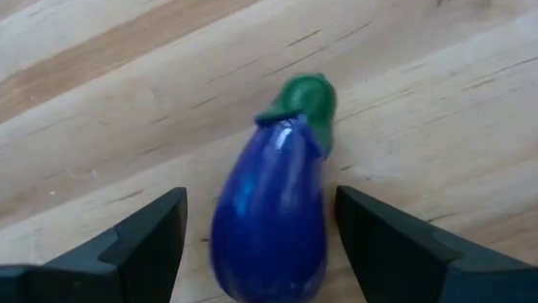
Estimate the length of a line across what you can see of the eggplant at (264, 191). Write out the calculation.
Physical size: about 3.0 cm
Edges: (223, 189), (322, 195)
Size in the image = sqrt((322 - 223)^2 + (195 - 189)^2) = 99 px
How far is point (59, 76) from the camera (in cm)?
13.5
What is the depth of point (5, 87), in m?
0.139
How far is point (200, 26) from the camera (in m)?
0.125
